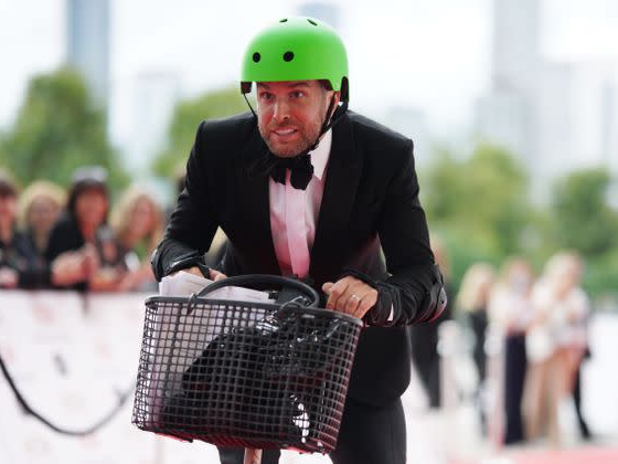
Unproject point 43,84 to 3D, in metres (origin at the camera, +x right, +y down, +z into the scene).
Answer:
(-12.71, -7.06, 58.59)

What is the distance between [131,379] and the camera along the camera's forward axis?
6992mm

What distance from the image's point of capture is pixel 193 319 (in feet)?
9.53

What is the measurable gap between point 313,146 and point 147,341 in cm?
70

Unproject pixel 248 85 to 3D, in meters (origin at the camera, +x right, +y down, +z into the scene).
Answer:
(-0.16, -0.39, 3.30)

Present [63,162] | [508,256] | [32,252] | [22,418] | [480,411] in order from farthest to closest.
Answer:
[508,256] > [63,162] > [480,411] > [32,252] > [22,418]

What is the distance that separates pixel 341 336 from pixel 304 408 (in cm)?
19

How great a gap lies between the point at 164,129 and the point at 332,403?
218ft

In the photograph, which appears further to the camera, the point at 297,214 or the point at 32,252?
the point at 32,252

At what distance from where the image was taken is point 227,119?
353cm

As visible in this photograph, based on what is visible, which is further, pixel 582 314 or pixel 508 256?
pixel 508 256

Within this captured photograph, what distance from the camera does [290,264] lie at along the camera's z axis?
3.52m

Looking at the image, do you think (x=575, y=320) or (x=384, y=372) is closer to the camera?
(x=384, y=372)

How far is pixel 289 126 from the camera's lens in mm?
3180

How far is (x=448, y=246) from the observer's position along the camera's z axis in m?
58.0

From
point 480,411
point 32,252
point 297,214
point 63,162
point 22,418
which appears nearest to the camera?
point 297,214

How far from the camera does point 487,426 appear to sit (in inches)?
532

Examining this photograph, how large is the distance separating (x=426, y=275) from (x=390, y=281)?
134mm

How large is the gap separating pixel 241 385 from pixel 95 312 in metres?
4.34

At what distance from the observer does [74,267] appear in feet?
22.6

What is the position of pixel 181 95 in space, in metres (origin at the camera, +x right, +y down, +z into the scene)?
(-7.30, -7.80, 70.06)

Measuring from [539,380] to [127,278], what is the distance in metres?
7.22

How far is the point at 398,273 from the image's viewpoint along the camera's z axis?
10.9 ft
